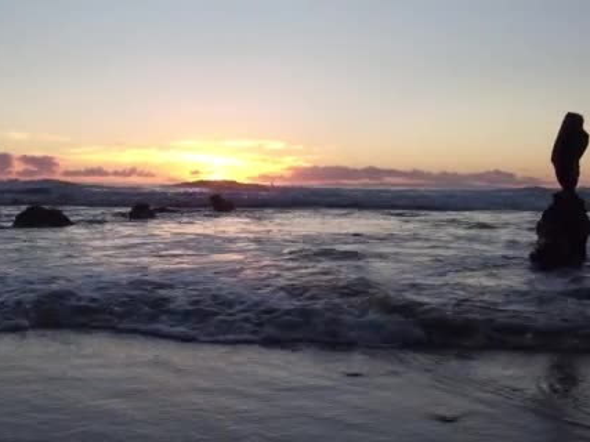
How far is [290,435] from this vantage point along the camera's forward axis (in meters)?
4.13

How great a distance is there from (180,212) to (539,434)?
91.7 ft

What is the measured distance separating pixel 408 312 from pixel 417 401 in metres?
2.62

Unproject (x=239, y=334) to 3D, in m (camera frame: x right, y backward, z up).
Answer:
(-0.54, -6.79, -1.12)

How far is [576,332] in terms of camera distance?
22.2ft

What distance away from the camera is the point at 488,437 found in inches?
164

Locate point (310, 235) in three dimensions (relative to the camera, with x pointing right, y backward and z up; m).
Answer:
(0.40, -18.47, -0.39)

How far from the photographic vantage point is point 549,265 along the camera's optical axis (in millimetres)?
11371

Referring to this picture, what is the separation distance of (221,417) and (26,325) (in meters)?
3.48

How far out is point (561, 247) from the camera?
11754mm

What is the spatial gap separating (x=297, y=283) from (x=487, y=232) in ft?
39.7

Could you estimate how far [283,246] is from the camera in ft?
48.8

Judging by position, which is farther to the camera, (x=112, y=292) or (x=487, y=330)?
(x=112, y=292)

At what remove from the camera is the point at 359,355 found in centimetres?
615

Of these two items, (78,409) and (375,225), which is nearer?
(78,409)

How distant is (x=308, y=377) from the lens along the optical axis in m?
5.40

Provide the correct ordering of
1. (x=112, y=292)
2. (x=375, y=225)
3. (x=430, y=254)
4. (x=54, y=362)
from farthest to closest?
(x=375, y=225) → (x=430, y=254) → (x=112, y=292) → (x=54, y=362)

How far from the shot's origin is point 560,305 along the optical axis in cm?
786

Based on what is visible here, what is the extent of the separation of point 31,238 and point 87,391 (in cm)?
1232

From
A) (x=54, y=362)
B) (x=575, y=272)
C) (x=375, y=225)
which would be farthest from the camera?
(x=375, y=225)

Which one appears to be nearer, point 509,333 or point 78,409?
point 78,409

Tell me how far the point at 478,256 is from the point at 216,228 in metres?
9.62

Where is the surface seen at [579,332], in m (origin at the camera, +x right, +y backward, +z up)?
(2.76, -6.76, -1.08)
